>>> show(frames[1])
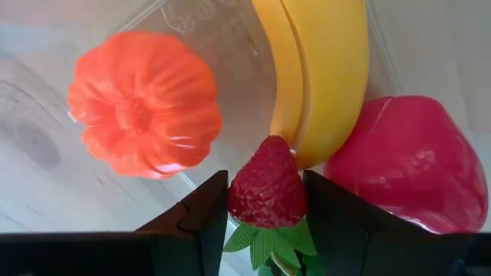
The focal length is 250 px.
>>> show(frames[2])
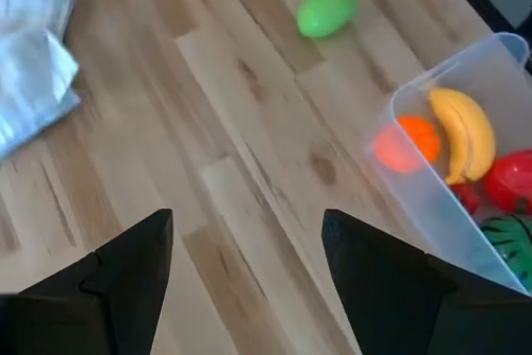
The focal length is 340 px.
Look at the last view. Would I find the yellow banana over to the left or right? right
